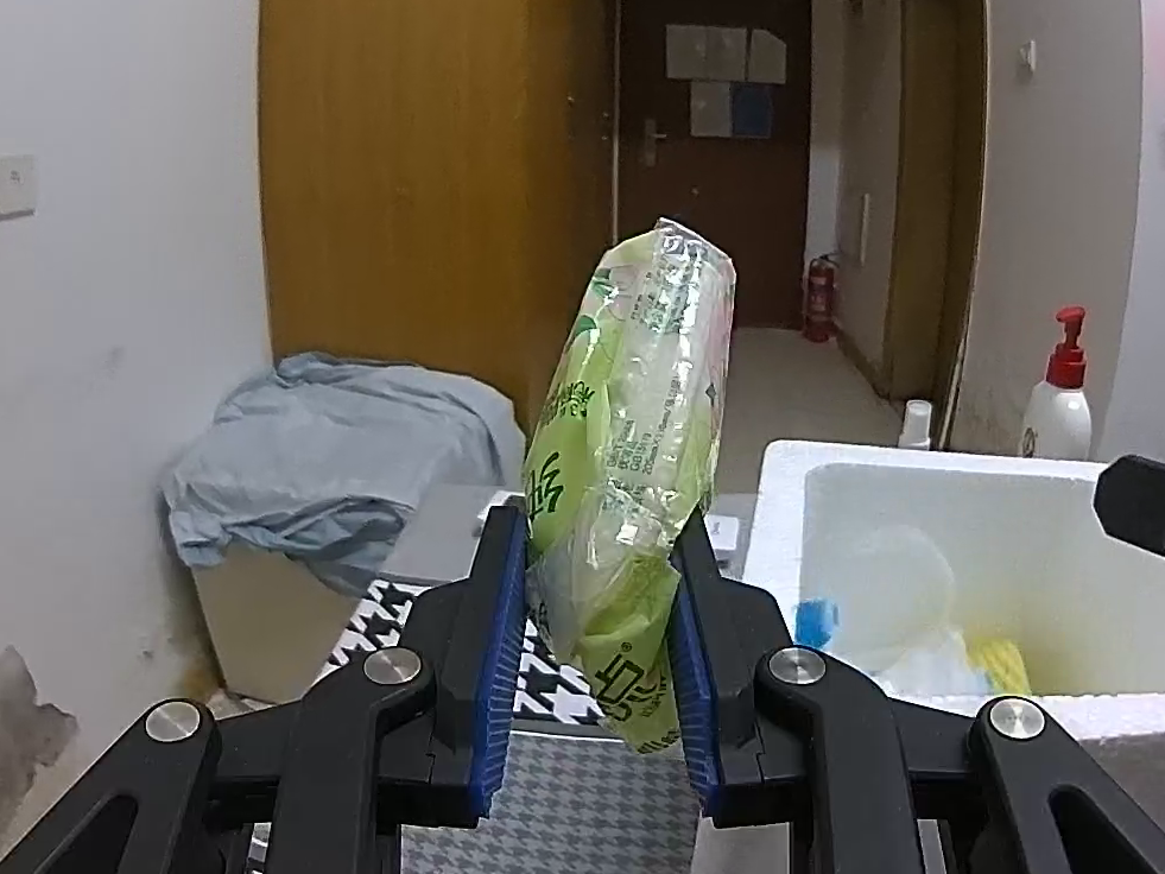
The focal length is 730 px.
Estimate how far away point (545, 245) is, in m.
1.729
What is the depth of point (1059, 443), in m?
0.406
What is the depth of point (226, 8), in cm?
123.3
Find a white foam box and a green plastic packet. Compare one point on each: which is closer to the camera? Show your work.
White foam box: pixel (1143, 654), depth ≈ 20.9 cm
Green plastic packet: pixel (621, 456), depth ≈ 11.3 cm
Compare the depths: 11.3 < 20.9
Answer: green plastic packet
